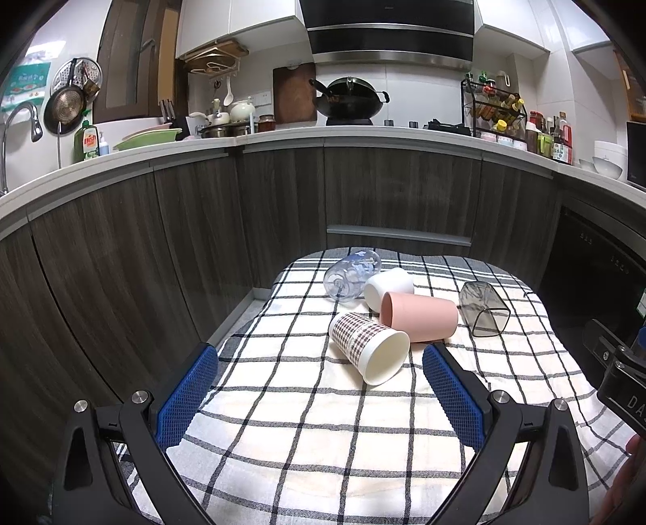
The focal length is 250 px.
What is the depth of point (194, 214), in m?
0.744
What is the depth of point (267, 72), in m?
1.126
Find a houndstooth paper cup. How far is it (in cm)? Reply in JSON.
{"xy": [365, 347], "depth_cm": 25.6}
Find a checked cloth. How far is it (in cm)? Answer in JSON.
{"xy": [307, 428], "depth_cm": 22.6}
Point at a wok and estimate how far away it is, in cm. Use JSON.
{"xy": [349, 99], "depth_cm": 84.1}
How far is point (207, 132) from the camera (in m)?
1.211
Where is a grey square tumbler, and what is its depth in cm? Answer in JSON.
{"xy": [483, 308], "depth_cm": 31.0}
